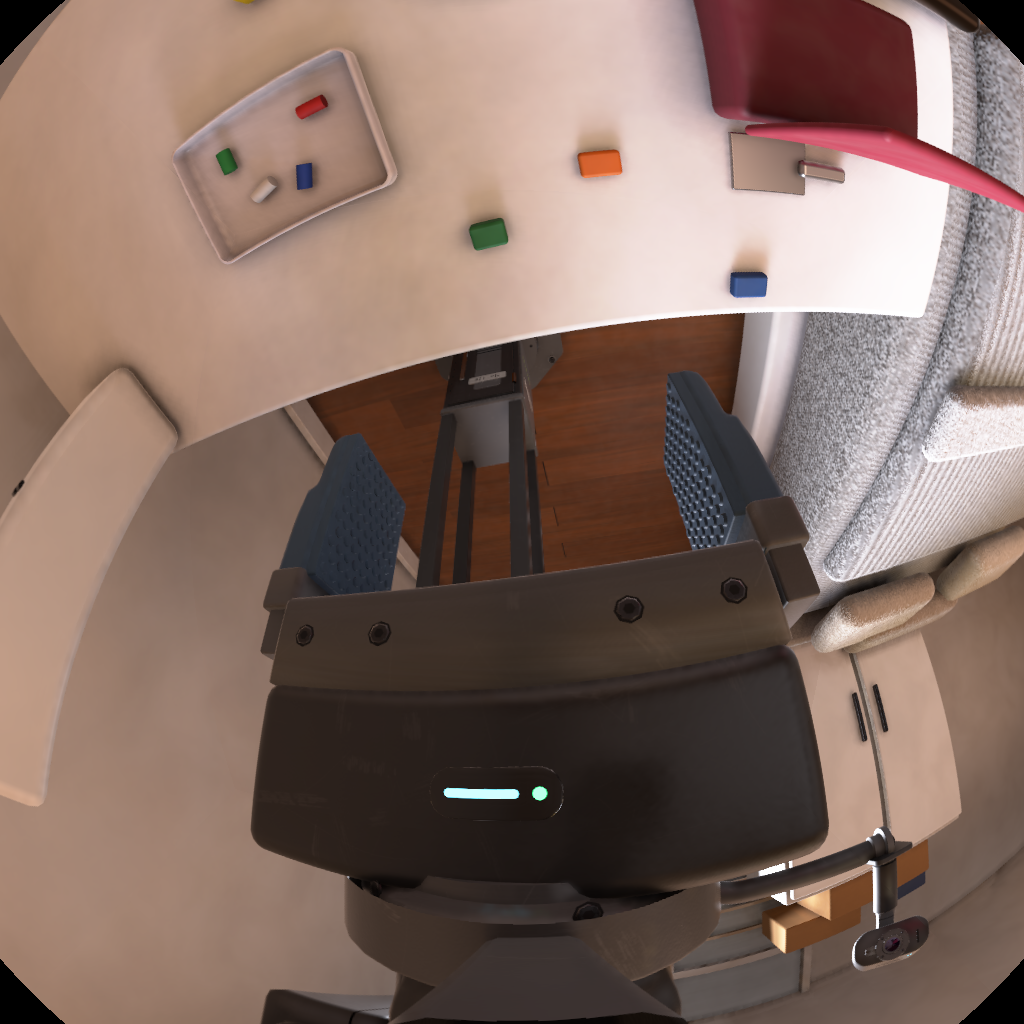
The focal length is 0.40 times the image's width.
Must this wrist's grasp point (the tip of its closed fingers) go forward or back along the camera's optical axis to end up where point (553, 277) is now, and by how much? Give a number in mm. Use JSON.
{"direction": "forward", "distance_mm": 159}

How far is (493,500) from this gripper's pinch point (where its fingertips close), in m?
1.585

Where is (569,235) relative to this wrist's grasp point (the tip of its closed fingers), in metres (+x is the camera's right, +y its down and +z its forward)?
(0.041, -0.189, 0.131)

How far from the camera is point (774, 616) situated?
54 millimetres

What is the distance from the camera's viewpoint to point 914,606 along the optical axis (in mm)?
947

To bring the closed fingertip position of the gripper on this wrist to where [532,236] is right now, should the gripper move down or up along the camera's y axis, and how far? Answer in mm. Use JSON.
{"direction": "up", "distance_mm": 187}

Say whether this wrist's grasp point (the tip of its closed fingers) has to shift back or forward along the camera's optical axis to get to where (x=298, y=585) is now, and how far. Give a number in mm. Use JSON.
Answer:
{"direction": "back", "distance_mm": 42}

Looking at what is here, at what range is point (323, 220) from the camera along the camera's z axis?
0.777 ft

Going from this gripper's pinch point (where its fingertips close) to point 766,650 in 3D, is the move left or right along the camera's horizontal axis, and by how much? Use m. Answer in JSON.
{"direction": "right", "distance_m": 0.036}

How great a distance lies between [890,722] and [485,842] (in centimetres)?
202.2

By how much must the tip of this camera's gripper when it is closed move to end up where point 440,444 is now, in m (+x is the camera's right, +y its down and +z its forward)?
(-0.132, -0.101, 0.601)

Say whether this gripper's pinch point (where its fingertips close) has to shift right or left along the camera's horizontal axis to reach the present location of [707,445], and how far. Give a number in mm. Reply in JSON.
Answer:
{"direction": "right", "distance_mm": 43}

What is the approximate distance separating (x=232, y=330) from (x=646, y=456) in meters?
1.450

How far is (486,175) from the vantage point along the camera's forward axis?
0.729 ft

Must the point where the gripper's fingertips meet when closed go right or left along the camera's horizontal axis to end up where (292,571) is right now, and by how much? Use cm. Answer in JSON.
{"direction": "left", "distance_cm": 5.6}

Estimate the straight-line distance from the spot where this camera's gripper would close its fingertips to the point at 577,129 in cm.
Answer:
25.4

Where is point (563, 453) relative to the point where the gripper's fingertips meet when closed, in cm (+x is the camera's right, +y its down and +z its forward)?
(18.9, -19.6, 137.6)

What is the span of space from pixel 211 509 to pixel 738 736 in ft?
3.598

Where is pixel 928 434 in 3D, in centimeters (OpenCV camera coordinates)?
(80.4, -15.0, 48.7)

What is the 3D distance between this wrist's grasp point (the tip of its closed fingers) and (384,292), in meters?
0.253
